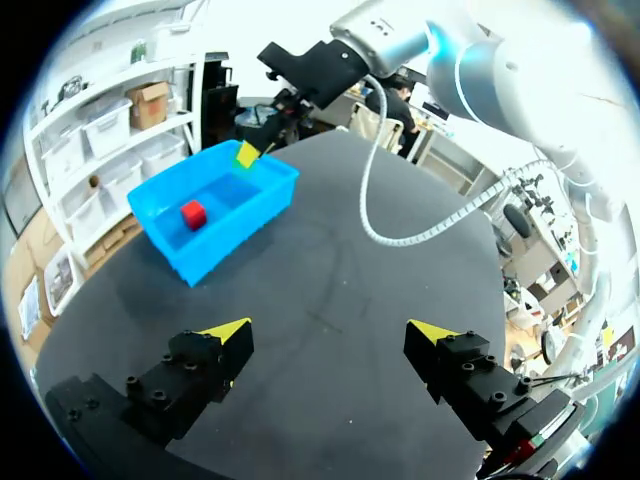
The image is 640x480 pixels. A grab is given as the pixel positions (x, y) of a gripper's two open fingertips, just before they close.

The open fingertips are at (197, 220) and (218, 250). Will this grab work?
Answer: No

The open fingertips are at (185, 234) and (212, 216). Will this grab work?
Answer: Yes

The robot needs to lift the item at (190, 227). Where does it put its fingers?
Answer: [[175, 234], [215, 209]]

